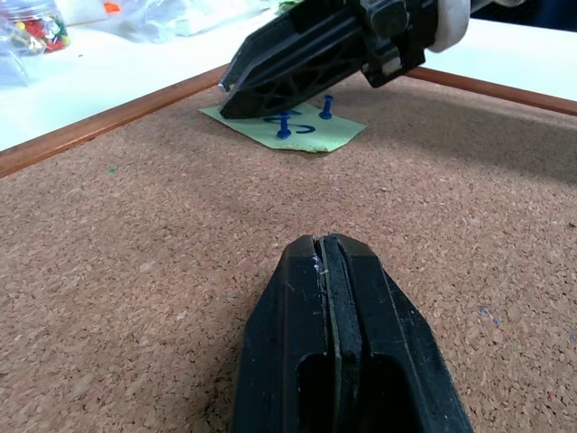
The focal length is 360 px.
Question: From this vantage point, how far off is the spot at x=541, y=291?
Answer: approximately 113 millimetres

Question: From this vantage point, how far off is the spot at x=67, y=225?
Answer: approximately 133 millimetres

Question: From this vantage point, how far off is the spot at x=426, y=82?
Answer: approximately 247 millimetres

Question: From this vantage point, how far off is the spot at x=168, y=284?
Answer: approximately 113 millimetres

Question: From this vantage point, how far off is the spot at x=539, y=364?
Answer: approximately 94 millimetres

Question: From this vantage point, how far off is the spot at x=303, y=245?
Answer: approximately 89 millimetres

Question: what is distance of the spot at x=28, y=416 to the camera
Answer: approximately 83 millimetres

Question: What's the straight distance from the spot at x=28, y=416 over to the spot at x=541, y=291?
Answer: approximately 147 millimetres

